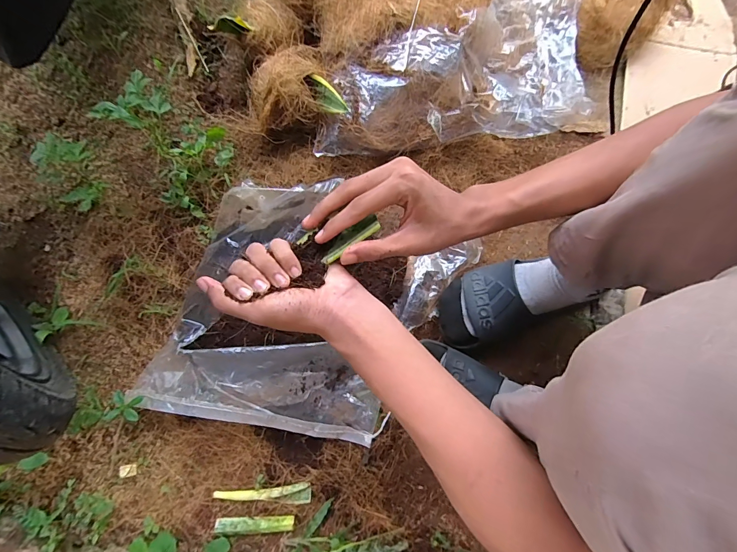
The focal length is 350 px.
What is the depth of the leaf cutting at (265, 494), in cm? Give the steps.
Endpoints: (214, 498), (310, 488)
Actual size ≈ 13.7 cm
Size in the image = sqrt((310 - 214)^2 + (498 - 488)^2) = 97 px
Distance = focal length * actual size / size in the image = 350 * 13.7 / 97 = 49.4 cm
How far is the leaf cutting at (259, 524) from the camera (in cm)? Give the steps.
Endpoints: (214, 527), (294, 523)
Actual size ≈ 11.0 cm
Size in the image = sqrt((294 - 214)^2 + (527 - 523)^2) = 80 px
Distance = focal length * actual size / size in the image = 350 * 11.0 / 80 = 48.1 cm
